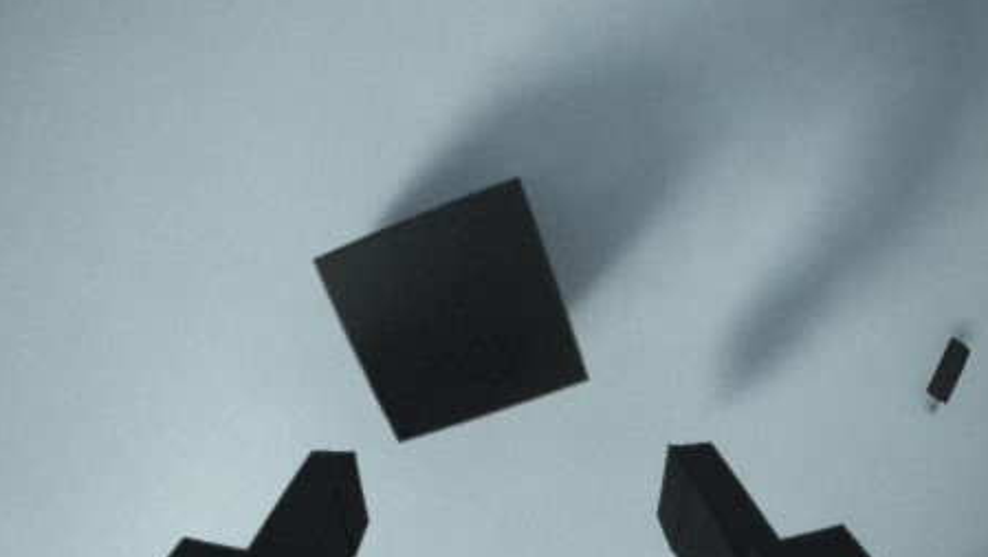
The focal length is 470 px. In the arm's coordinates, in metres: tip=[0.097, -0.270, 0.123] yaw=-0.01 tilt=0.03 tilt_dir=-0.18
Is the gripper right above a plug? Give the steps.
Plug: pixel (947, 375)
Spot straight below the gripper: (509, 443)
Error right in the image ≈ 0.177 m
Error up in the image ≈ 0.011 m
Image right, in the arm's axes = (cos(yaw), sin(yaw)) = (cos(-0.01), sin(-0.01)) = (1.000, -0.010)
Image up, in the arm's axes = (-sin(yaw), cos(yaw)) = (0.010, 1.000)
Move = error right × image right + error up × image up = 0.177 × (1.000, -0.010) + 0.011 × (0.010, 1.000) = (0.177, 0.009) m
Goal = tip + move = (0.097, -0.270) + (0.177, 0.009) = (0.274, -0.261) m
Length of the move = √(0.177² + 0.009²) = 0.177 m
Lined up (within 0.02 m)? 0.177 ≥ 0.02, so no
